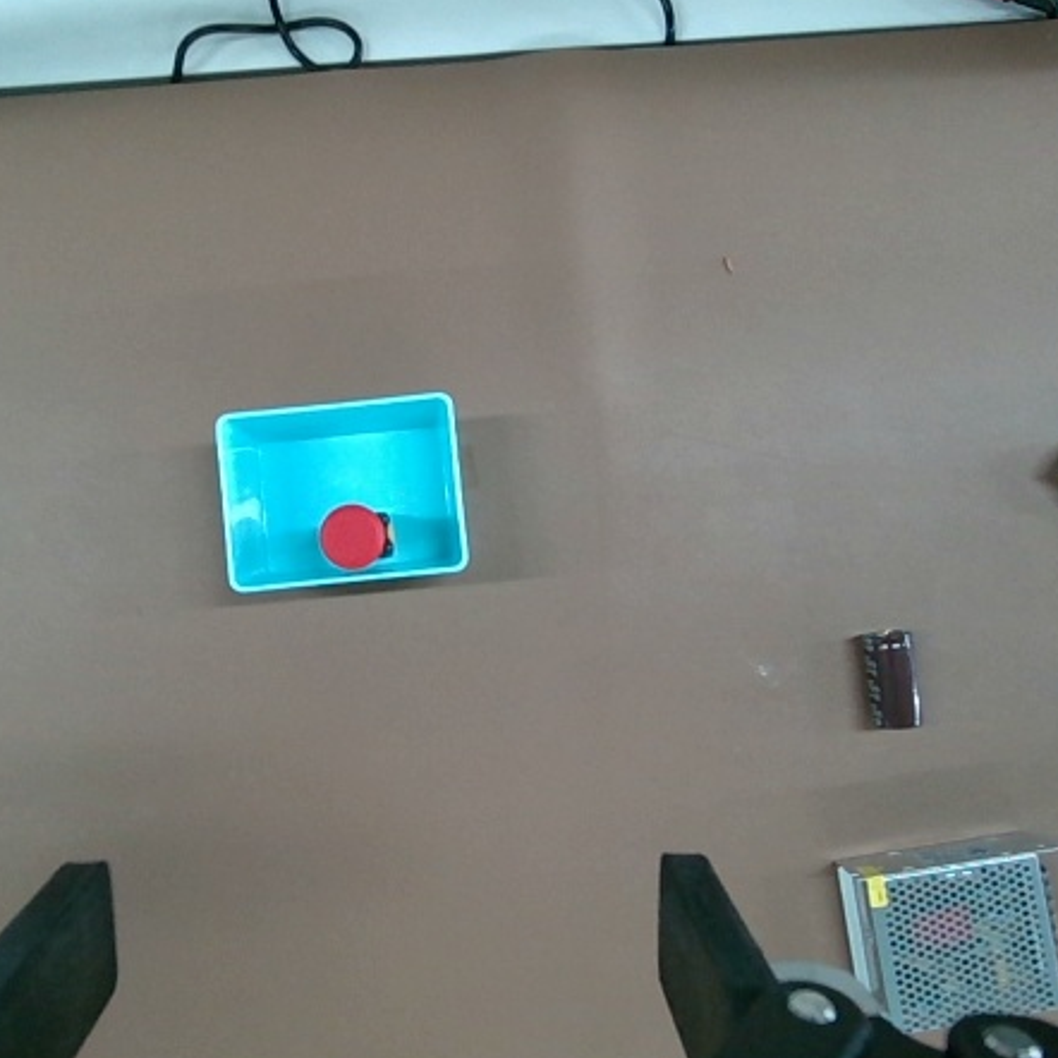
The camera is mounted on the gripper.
> Estimate the red button's real width, not how big it looks in the image. (in m)
~0.040 metres
